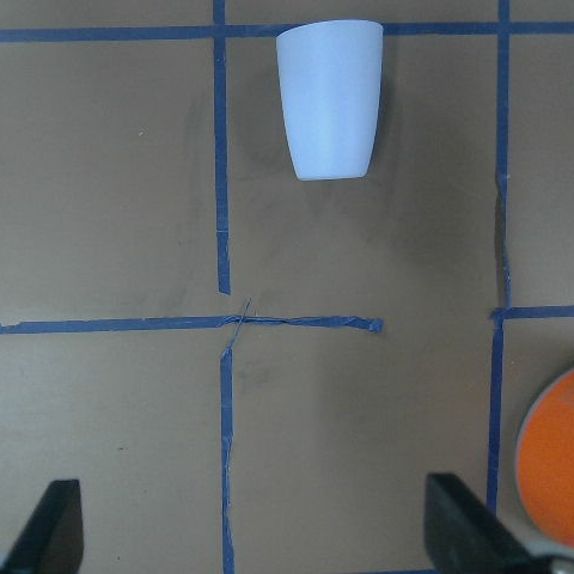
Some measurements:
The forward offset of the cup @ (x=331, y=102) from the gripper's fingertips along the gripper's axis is 0.258 metres.
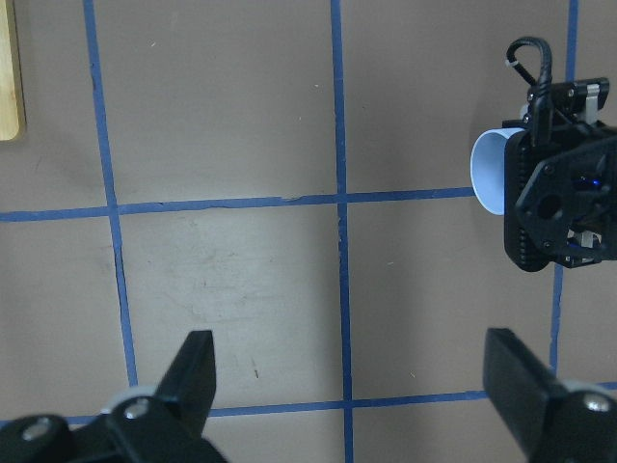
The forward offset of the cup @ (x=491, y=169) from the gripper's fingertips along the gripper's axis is 0.308 metres.
